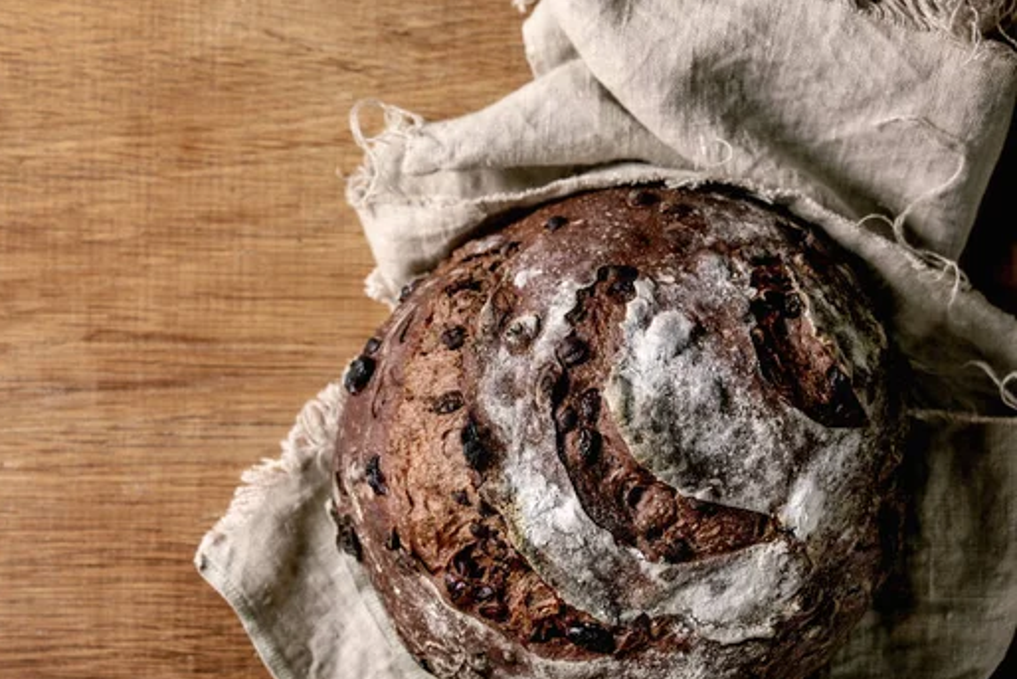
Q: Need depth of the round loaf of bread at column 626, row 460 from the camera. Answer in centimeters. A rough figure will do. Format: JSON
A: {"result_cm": 65}
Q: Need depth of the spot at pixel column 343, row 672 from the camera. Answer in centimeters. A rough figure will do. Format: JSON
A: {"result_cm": 79}
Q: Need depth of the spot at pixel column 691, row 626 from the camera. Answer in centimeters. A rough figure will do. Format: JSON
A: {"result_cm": 67}
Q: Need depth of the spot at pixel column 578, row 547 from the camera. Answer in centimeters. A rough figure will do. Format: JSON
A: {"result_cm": 65}
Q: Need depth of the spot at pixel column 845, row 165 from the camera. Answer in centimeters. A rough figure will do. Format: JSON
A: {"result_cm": 74}
